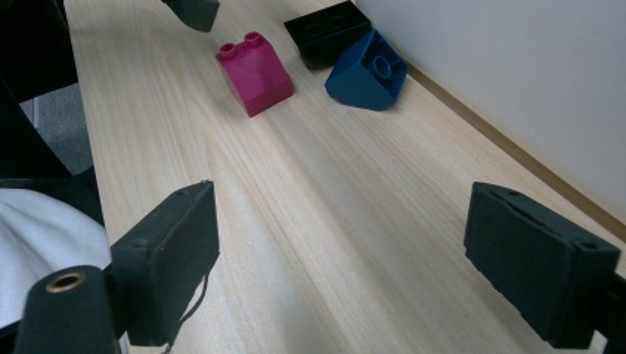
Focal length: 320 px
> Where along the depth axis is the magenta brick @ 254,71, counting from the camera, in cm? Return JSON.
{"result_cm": 18.7}
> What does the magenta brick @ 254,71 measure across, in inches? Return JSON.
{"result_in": 1.2}
